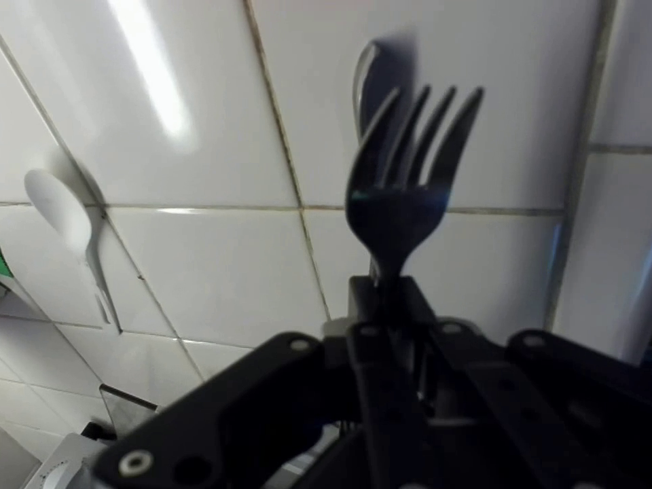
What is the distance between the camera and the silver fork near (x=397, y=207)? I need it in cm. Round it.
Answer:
14 cm.
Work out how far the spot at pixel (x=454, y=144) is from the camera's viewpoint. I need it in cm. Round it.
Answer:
13 cm.
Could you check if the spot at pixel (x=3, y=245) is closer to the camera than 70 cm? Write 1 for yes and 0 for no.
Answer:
1
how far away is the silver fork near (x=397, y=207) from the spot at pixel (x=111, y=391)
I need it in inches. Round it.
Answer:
11 in.
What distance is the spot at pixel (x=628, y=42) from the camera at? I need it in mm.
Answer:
140 mm.
